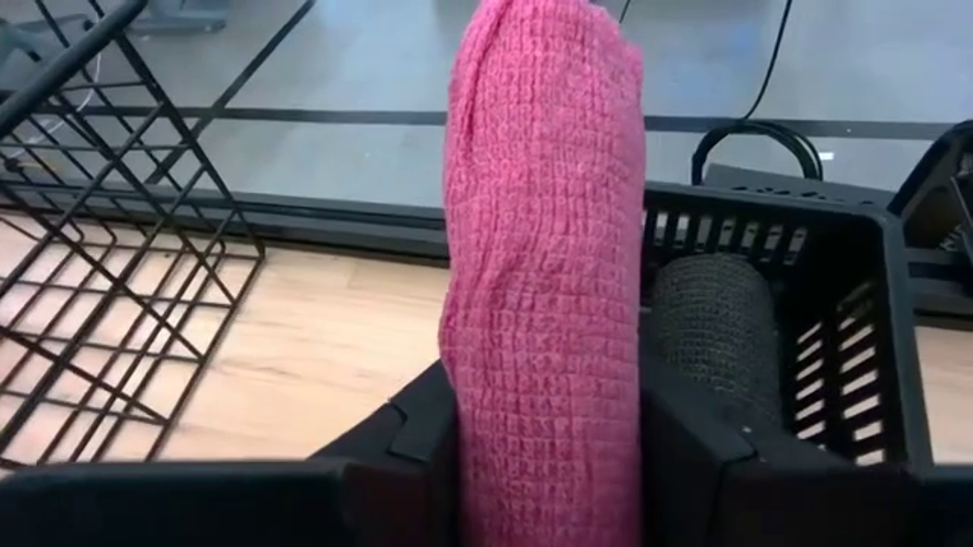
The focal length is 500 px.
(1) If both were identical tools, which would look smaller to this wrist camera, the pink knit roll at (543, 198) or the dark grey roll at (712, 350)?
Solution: The dark grey roll.
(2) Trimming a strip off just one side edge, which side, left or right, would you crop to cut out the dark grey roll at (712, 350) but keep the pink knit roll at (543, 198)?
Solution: Right.
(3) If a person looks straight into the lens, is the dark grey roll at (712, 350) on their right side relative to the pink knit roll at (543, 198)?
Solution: No.
